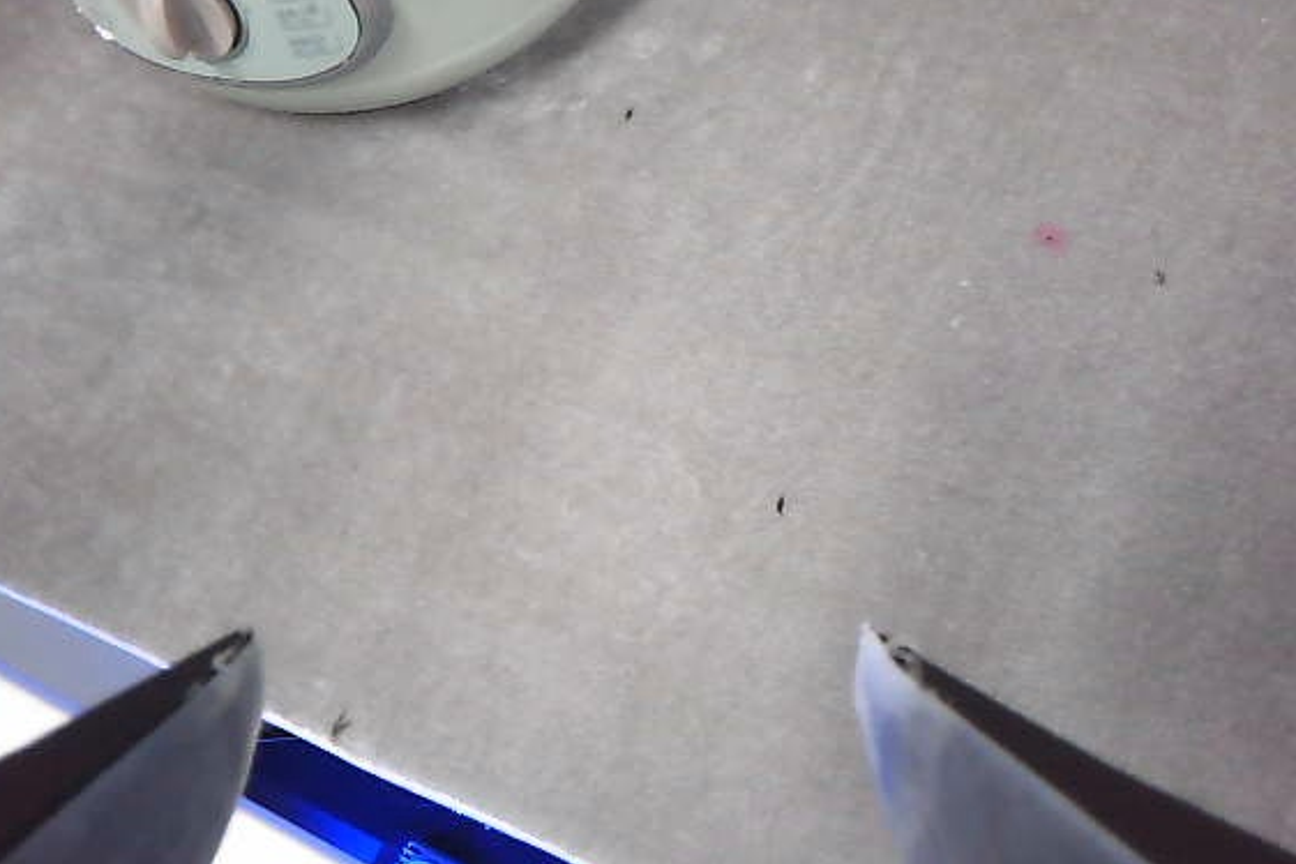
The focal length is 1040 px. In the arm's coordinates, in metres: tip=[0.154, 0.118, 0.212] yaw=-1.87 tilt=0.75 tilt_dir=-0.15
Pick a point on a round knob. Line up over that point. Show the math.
Round knob: at (174, 1)
Where the gripper would land: (660, 776)
Gap right in the image ≈ -0.141 m
Gap up in the image ≈ 0.223 m
Image right, in the arm's axes = (cos(yaw), sin(yaw)) = (cos(-1.87), sin(-1.87)) = (-0.295, -0.956)
Image up, in the arm's axes = (-sin(yaw), cos(yaw)) = (0.956, -0.295)
Move = gap right × image right + gap up × image up = -0.141 × (-0.295, -0.956) + 0.223 × (0.956, -0.295) = (0.255, 0.069) m
New position = tip + move = (0.154, 0.118) + (0.255, 0.069) = (0.409, 0.187) m
Distance to move = √(0.255² + 0.069²) = 0.264 m
Lined up before moving (within 0.02 m)? 0.264 ≥ 0.02, so no
